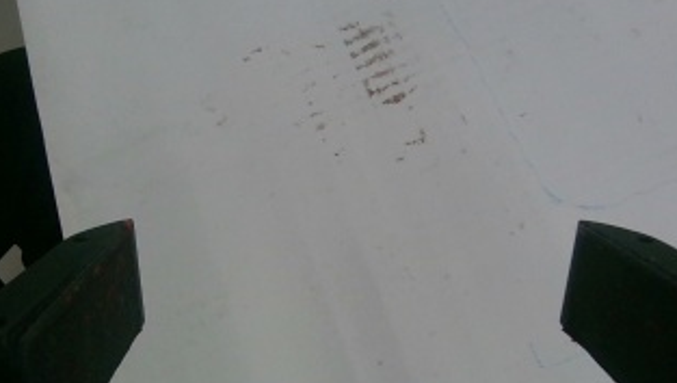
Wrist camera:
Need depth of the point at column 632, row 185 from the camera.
The depth is 0.310 m.
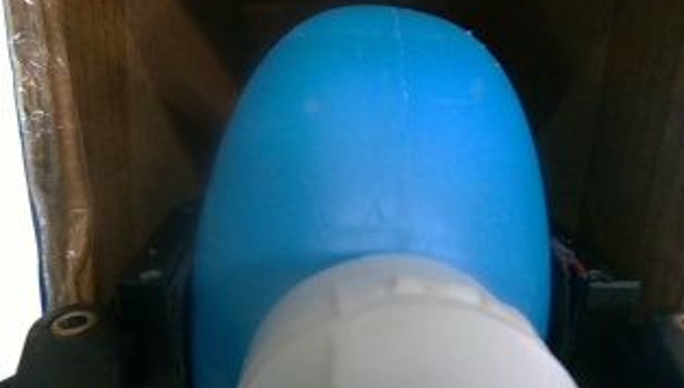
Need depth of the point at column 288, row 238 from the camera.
The depth is 0.067 m.
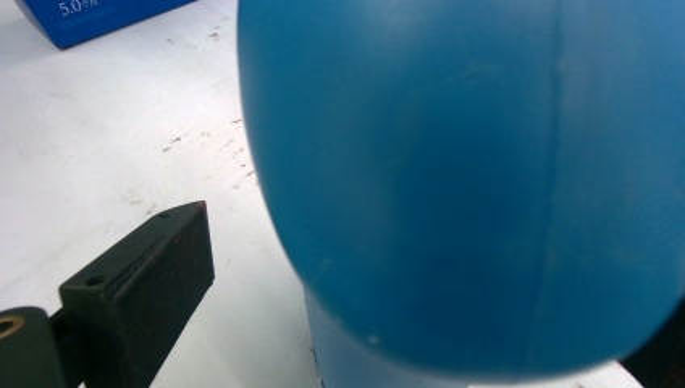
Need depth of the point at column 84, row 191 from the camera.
The depth is 0.224 m.
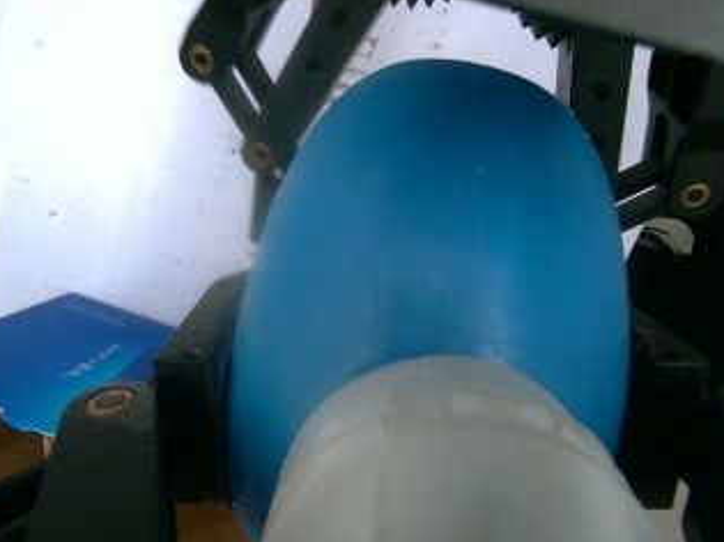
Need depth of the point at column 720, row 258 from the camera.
The depth is 0.545 m.
